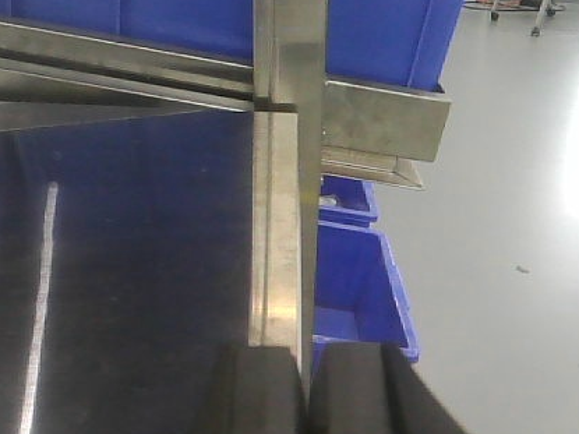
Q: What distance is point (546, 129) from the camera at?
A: 293.6 cm
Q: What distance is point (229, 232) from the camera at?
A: 43.4 cm
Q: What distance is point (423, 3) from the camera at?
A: 66.6 cm
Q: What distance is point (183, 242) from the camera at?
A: 42.1 cm
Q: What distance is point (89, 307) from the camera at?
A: 35.7 cm
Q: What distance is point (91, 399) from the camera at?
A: 30.0 cm
